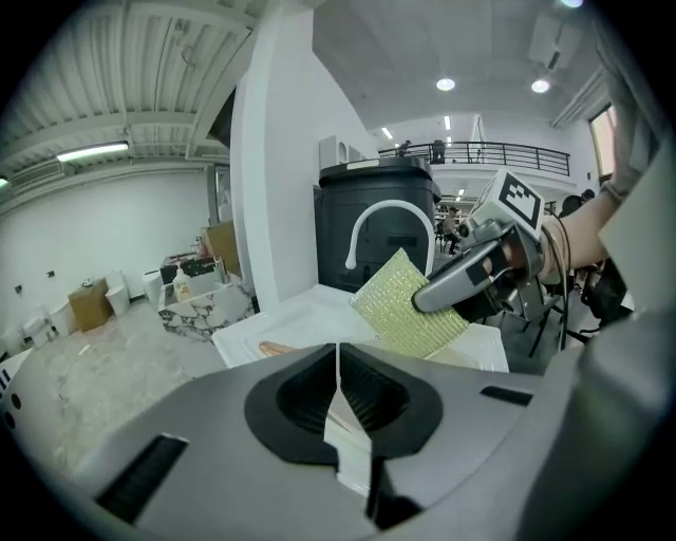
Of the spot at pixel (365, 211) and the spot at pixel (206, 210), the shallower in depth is the spot at pixel (365, 211).
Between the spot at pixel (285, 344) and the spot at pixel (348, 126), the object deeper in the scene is the spot at pixel (348, 126).
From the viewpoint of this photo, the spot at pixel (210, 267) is 37.9 inches away.
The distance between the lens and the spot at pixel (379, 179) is 23.0 inches.
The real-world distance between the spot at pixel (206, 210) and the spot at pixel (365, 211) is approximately 157.4 inches.
